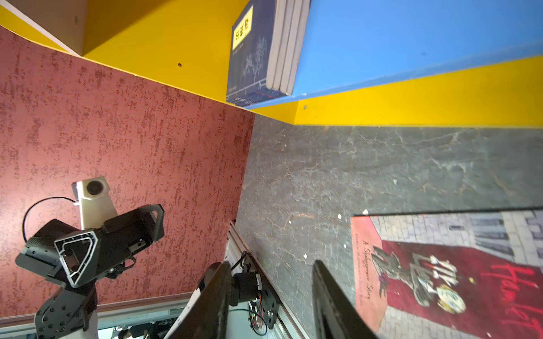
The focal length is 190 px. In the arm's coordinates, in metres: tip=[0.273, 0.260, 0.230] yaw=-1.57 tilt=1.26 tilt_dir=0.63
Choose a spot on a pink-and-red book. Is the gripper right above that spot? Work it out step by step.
Pink-and-red book: at (455, 273)
Where the gripper would land: (456, 261)
Error right in the picture ≈ -0.003 m
Error up in the picture ≈ -0.010 m
Picture right, in the arm's axes = (cos(yaw), sin(yaw)) = (cos(-1.57), sin(-1.57)) = (0.001, -1.000)
Picture up, in the arm's axes = (-sin(yaw), cos(yaw)) = (1.000, 0.001)
Move = error right × picture right + error up × picture up = -0.003 × (0.001, -1.000) + (-0.010) × (1.000, 0.001) = (-0.010, 0.003) m
Target = tip + move = (0.273, 0.260) + (-0.010, 0.003) = (0.263, 0.263) m
Length of the move = √((-0.010)² + 0.003²) = 0.010 m
Lined up (within 0.02 m)? 0.010 < 0.02, so yes
